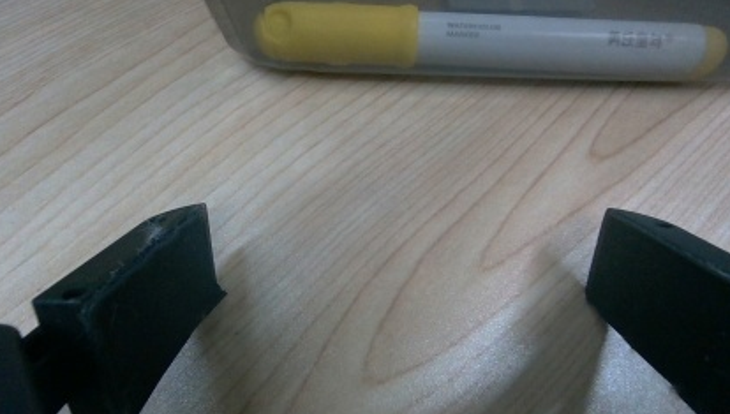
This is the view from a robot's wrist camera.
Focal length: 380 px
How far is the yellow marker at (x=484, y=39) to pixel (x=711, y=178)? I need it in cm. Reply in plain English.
Around 7.9 centimeters, point to point.
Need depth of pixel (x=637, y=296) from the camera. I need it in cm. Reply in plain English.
It's 7.3 centimeters away.
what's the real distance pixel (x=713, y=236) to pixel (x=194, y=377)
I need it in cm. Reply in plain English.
Close to 14.0 centimeters.
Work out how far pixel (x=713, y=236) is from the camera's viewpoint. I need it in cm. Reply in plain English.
10.5 centimeters, roughly.
